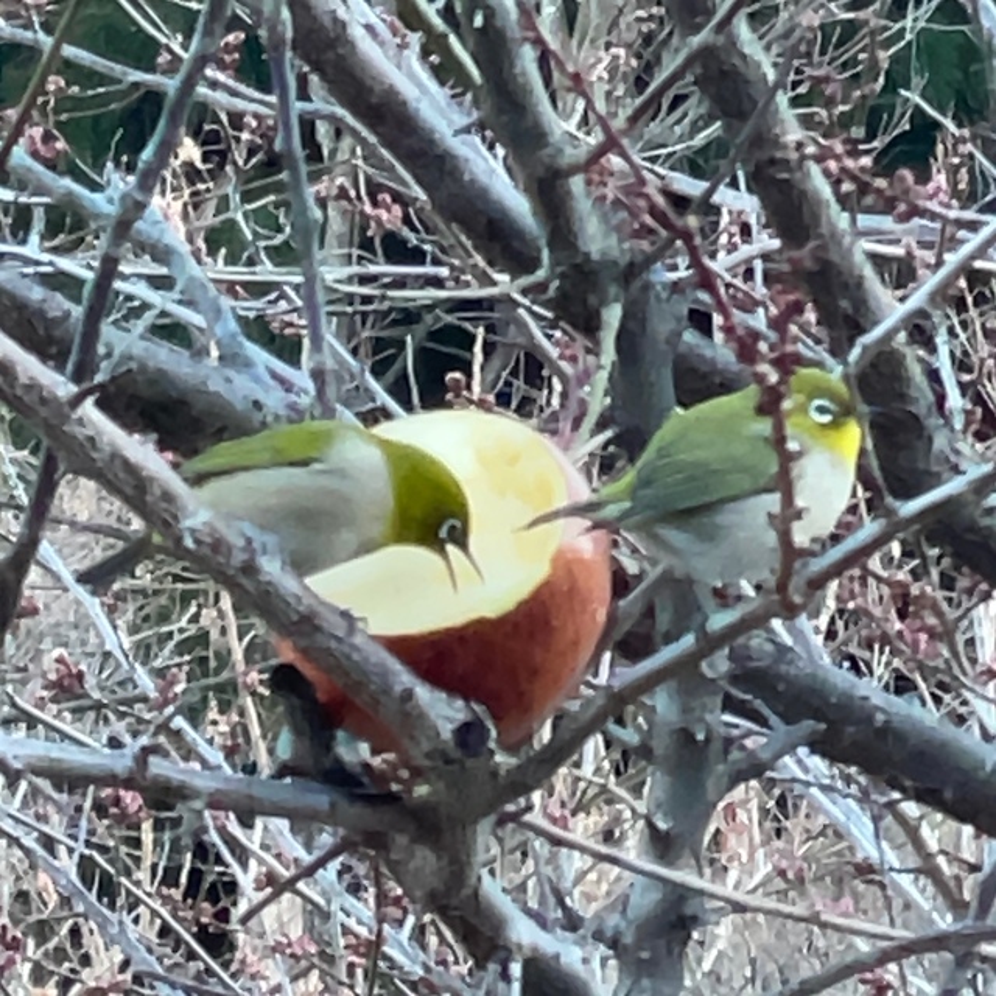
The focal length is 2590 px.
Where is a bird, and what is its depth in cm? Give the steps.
Position in the image: (321, 498)
Endpoints: (78, 576), (464, 492)
Apparent size = sqrt((464 - 78)^2 + (576 - 492)^2) = 395 px
Physical size ≈ 9.9 cm
Depth = focal length * physical size / apparent size = 2590 * 9.9 / 395 = 64.9 cm
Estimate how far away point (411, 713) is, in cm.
49.7
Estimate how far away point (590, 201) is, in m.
0.673
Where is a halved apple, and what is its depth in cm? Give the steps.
Position in the image: (497, 610)
Endpoints: (394, 747), (537, 433)
Apparent size = sqrt((537 - 394)^2 + (747 - 433)^2) = 345 px
Physical size ≈ 7.3 cm
Depth = focal length * physical size / apparent size = 2590 * 7.3 / 345 = 54.8 cm
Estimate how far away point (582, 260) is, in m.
0.657
